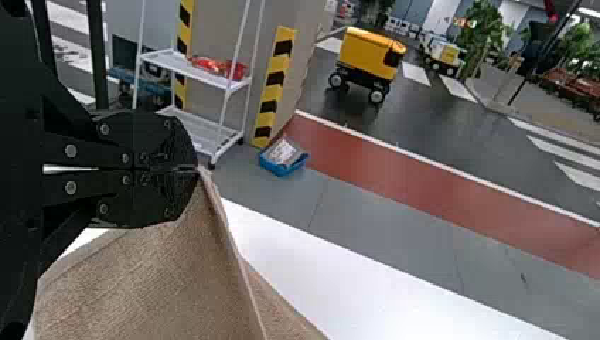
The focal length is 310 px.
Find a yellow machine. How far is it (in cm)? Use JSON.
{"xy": [371, 53], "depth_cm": 352.6}
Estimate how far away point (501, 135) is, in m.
4.270
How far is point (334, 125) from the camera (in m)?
2.900
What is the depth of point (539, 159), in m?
3.773
